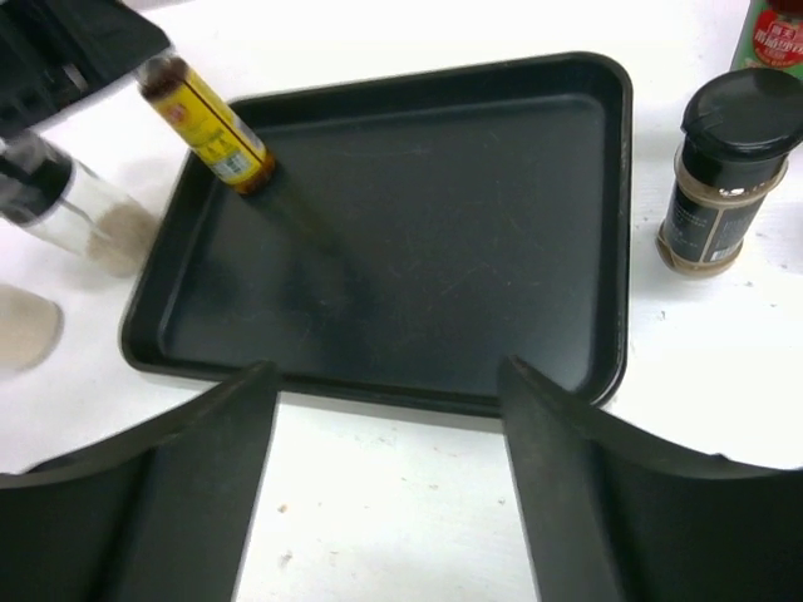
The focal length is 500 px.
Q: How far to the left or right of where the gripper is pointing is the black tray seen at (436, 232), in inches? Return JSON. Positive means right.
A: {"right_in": 1.1}
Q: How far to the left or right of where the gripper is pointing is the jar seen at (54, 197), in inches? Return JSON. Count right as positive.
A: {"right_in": -9.3}
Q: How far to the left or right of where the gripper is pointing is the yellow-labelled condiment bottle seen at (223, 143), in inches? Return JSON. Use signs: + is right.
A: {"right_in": -4.9}
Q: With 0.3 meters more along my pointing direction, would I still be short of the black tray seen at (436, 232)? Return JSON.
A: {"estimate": false}
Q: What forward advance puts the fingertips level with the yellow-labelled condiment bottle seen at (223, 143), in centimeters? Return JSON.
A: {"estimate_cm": 24.0}
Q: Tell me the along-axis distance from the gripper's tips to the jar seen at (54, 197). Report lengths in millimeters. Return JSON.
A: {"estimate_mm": 196}
